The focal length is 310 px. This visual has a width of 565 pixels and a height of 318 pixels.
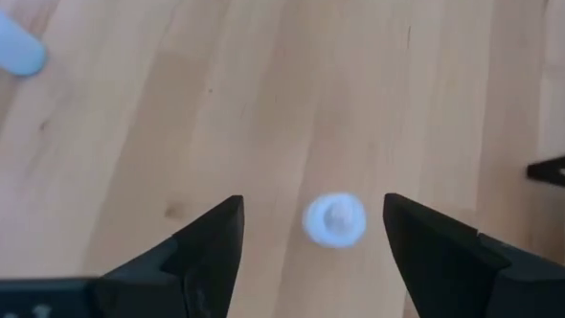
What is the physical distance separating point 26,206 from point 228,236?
230 millimetres

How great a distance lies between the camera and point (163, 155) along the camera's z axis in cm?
24.4

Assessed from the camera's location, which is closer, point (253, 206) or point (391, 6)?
point (253, 206)

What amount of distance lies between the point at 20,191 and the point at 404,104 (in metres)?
0.307

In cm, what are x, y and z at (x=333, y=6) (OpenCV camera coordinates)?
(4.6, -13.7, 27.9)

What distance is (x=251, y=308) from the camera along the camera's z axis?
0.729 ft

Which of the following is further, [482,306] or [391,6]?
[391,6]

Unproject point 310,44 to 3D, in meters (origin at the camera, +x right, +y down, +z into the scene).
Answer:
(0.024, -0.099, 0.270)

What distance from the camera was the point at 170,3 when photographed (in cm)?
27.3

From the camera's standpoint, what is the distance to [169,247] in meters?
0.070

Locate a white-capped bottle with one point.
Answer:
(334, 218)

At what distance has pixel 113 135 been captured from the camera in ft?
0.806

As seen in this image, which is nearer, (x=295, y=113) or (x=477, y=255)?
(x=477, y=255)

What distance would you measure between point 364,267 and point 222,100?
0.561 ft

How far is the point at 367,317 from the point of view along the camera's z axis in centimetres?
22.4

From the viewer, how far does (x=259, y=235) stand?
23.4cm

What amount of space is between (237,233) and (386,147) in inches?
7.50

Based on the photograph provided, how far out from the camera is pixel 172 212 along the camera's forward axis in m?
0.235
